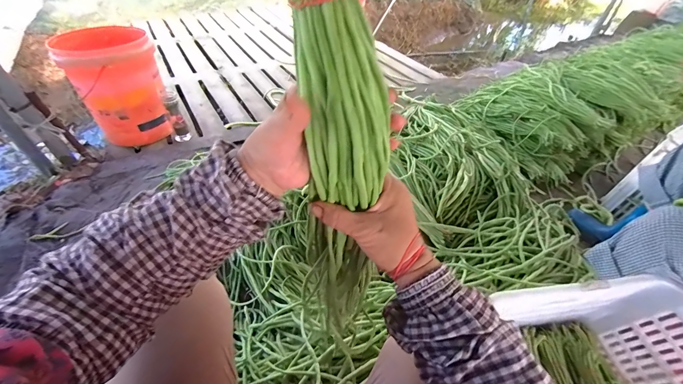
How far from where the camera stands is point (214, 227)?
255mm

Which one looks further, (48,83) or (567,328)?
(48,83)

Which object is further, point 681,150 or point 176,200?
point 681,150

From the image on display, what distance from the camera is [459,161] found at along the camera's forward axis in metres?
0.88

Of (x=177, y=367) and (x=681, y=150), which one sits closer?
(x=177, y=367)

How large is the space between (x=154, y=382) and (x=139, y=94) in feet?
3.51

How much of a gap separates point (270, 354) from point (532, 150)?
119.1 cm

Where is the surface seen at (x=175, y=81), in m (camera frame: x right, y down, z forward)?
(-0.917, -0.613, 1.659)

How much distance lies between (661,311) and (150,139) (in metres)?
1.56

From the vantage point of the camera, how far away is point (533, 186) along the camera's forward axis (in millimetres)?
1145

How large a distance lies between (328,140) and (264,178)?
0.07 m

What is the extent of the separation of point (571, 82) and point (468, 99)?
42.8 centimetres

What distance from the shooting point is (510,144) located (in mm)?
1243

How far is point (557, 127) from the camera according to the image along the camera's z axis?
117.6 cm

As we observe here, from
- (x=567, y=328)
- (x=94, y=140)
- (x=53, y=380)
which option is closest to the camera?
(x=53, y=380)

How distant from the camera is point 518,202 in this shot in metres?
0.88

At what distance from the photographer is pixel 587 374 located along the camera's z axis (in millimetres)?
603

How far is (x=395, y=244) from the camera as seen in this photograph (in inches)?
10.54

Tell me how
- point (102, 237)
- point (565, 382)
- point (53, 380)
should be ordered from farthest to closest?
1. point (565, 382)
2. point (102, 237)
3. point (53, 380)

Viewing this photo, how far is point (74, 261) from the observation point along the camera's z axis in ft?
0.81

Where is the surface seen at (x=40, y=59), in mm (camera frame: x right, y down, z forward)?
(-1981, -870, 1971)

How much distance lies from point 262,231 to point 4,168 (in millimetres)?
2344

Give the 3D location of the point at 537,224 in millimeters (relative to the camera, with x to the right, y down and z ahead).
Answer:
(557, 92, 852)
